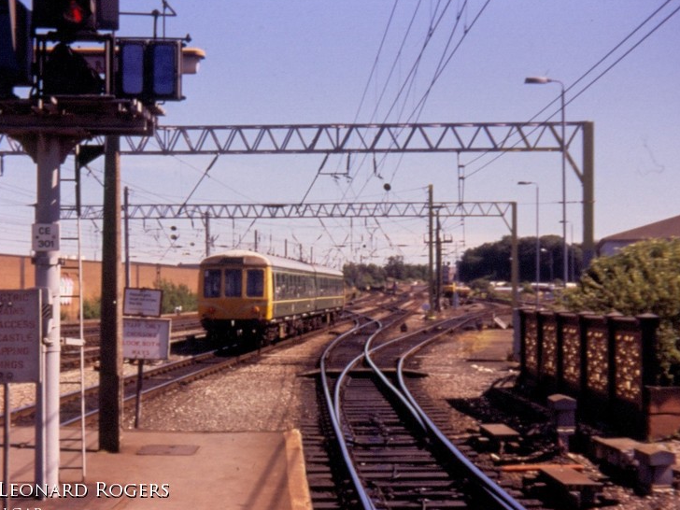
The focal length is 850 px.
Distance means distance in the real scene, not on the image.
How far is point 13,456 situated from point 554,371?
9770 millimetres

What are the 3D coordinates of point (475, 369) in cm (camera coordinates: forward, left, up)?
(2157, -344, -290)

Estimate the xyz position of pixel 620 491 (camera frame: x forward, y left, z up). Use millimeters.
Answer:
(8788, -2895, -2443)

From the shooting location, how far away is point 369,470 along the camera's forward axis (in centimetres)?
969

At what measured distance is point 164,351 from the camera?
11.0 m

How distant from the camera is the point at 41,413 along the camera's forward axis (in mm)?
7422

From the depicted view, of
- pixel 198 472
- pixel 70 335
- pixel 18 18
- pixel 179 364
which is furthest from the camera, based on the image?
pixel 70 335

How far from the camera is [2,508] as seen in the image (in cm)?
679

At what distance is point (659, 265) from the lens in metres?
14.7

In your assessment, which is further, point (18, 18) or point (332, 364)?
point (332, 364)

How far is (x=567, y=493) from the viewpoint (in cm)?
815

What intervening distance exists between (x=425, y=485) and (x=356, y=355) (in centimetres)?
1652

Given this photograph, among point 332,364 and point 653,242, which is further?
point 332,364

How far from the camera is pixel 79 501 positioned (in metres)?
7.40

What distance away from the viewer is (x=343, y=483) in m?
8.85

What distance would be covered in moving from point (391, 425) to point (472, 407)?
2.39m

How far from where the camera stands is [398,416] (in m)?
13.8

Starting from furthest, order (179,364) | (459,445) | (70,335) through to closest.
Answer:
(70,335) → (179,364) → (459,445)

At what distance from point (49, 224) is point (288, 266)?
23.2 m

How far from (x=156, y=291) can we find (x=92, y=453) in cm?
246

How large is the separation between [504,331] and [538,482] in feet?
97.0

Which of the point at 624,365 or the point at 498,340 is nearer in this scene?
the point at 624,365

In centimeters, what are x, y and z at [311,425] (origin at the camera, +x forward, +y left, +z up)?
(1275, 43, -256)
